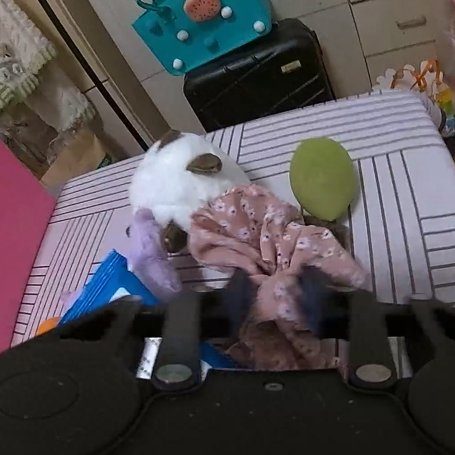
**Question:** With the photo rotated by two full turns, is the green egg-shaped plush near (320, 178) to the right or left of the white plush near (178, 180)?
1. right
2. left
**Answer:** 1.

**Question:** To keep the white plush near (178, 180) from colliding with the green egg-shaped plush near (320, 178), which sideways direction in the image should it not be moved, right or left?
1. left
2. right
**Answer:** 2.

